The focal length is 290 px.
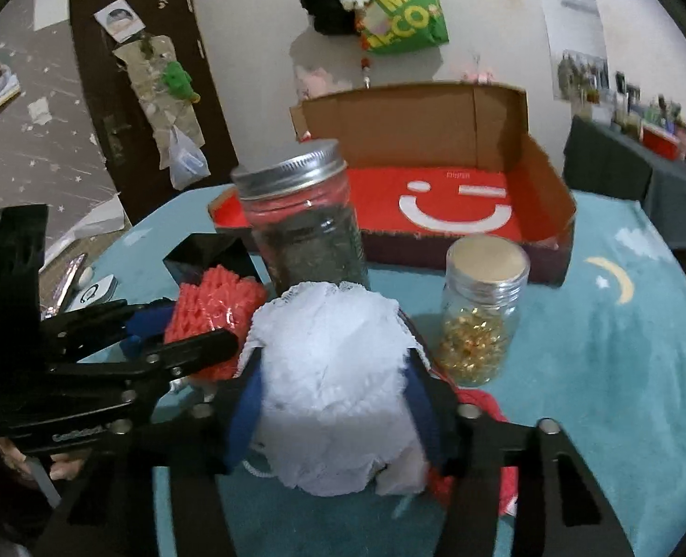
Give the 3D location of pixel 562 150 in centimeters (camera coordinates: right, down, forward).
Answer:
(95.8, -55.7, 88.2)

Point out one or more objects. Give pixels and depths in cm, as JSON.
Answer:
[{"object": "white pouf", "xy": [336, 385], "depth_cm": 9.1}]

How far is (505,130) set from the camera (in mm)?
325

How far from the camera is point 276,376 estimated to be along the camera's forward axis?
93mm

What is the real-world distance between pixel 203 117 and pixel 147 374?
5.576 feet

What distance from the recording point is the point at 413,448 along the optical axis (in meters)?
0.10

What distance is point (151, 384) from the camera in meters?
0.10

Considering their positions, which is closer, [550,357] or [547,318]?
[550,357]

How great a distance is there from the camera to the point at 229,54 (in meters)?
1.16

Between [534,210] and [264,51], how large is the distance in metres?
1.52

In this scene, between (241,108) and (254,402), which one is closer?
(254,402)

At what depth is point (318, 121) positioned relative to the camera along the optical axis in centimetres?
43.6

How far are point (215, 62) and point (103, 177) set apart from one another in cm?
96.0

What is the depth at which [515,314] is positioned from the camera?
0.392ft

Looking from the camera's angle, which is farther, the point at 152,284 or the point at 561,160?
the point at 561,160

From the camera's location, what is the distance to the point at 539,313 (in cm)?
17.5

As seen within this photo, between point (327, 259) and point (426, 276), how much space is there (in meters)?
0.12

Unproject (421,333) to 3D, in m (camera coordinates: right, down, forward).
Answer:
(0.053, 0.037, 0.187)
